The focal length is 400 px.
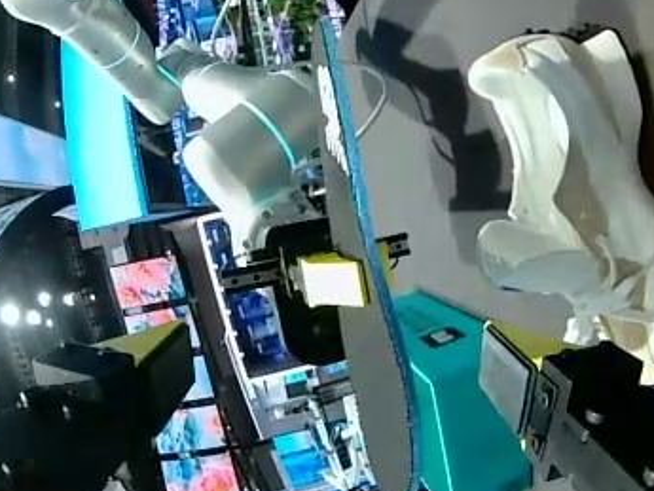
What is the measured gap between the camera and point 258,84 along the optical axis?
42.9 centimetres

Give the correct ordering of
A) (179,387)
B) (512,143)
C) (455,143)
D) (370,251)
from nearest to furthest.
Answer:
(179,387), (370,251), (512,143), (455,143)

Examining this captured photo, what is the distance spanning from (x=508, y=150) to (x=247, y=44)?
226.5 centimetres

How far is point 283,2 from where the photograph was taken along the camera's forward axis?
7.124ft

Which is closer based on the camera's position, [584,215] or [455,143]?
[584,215]

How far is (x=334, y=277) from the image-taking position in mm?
195

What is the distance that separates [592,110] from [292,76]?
316 millimetres

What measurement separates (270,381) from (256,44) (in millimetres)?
5521

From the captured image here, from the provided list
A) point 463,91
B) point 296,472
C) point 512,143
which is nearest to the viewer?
point 512,143

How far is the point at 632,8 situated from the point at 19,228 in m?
5.840

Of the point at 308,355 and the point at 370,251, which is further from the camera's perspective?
the point at 308,355

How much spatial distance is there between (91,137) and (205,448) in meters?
6.133

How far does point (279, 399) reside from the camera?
6.464 m

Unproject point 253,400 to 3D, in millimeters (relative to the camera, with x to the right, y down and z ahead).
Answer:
(-1269, 2672, 6428)

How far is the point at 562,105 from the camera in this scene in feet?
0.683

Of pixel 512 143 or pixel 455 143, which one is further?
pixel 455 143

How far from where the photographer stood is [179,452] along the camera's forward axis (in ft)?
20.450

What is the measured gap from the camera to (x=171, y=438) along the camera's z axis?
6.259 m

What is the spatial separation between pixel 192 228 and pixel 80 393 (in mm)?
6618

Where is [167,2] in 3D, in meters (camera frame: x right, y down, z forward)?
(-1.046, -1.481, 2.056)

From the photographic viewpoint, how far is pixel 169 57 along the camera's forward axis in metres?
0.636

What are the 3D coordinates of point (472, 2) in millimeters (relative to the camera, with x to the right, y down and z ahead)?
(164, -270, 371)

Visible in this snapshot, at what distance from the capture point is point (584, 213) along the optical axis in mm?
202
